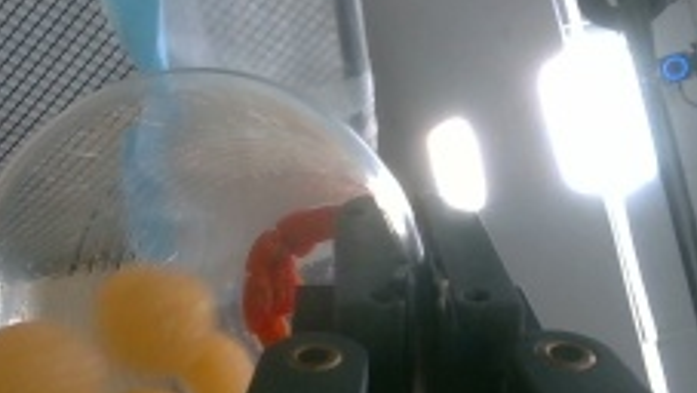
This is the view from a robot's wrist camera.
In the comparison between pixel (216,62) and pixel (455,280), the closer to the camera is pixel (455,280).
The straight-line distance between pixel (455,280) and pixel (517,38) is 284 cm.
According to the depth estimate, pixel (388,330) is 8 cm from the camera.
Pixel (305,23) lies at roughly 19 cm from the camera.
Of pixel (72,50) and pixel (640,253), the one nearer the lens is pixel (72,50).
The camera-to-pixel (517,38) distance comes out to 276 cm.
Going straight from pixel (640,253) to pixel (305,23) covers 248 cm.
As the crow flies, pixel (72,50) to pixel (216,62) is 5 cm.
